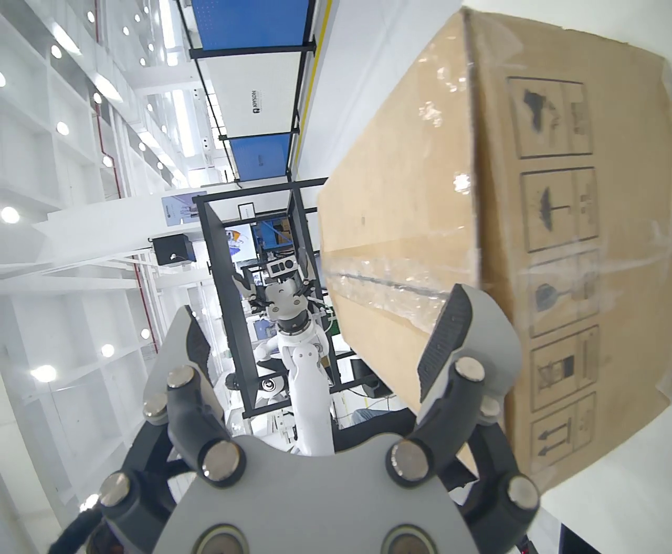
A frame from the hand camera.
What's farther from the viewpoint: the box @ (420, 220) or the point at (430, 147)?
The box @ (420, 220)

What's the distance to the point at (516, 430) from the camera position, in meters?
0.118 m

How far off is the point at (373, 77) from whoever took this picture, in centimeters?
152.8 cm

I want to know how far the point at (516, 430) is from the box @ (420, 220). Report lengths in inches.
4.6 in

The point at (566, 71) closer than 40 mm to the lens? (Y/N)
N

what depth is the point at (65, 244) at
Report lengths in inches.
109.8 in

